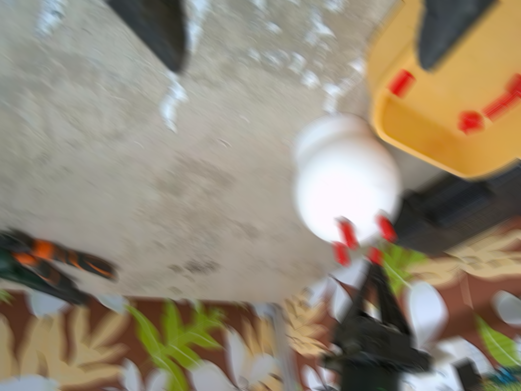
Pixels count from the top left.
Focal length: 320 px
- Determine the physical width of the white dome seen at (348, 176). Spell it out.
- Eleven centimetres
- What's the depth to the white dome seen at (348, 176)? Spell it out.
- Thirty centimetres
